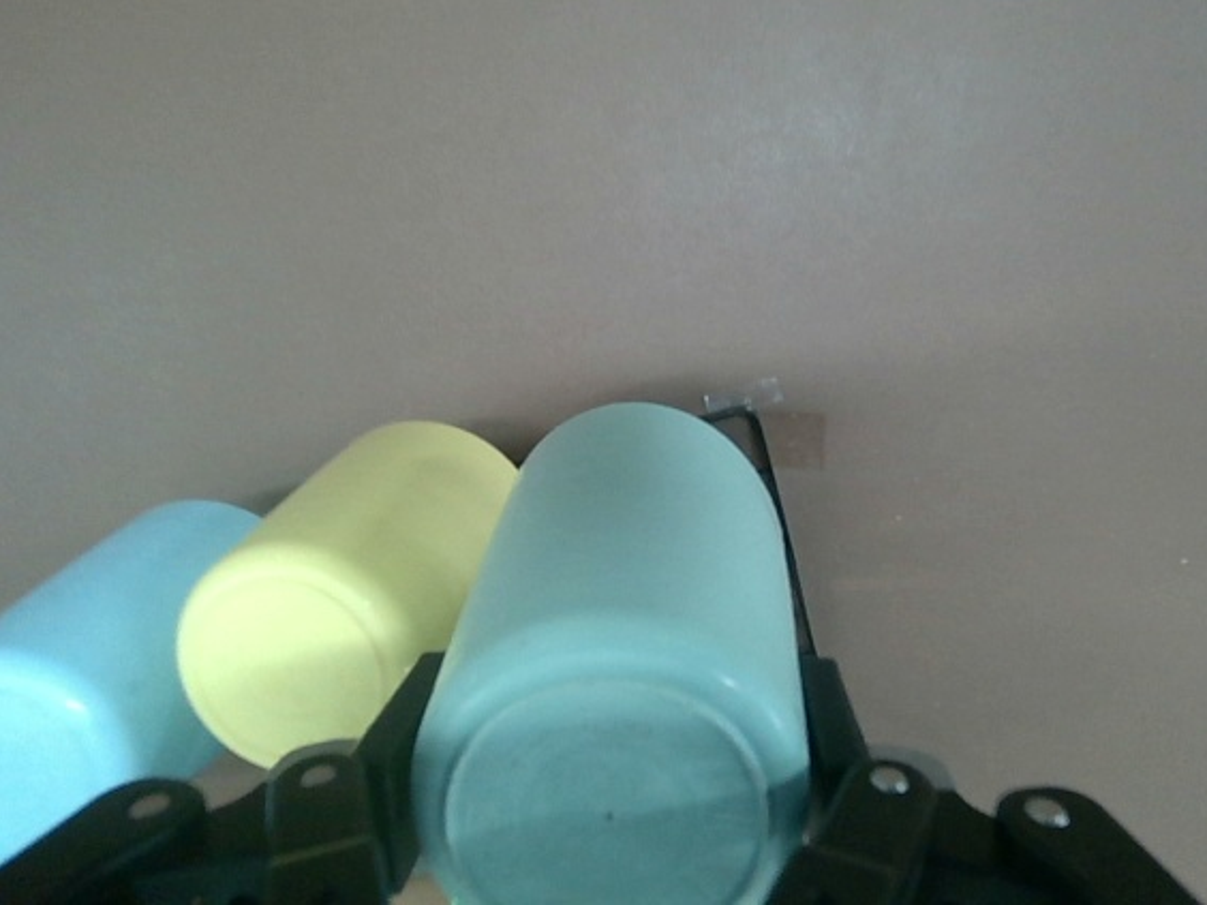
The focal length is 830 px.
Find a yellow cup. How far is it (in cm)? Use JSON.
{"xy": [352, 585], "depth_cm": 18.3}
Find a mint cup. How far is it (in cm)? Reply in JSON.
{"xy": [628, 585], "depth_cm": 11.8}
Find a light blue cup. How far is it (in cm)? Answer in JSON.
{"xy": [84, 662], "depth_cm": 19.6}
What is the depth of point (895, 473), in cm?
34.0
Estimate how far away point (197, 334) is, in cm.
33.7
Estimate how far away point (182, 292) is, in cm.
33.5
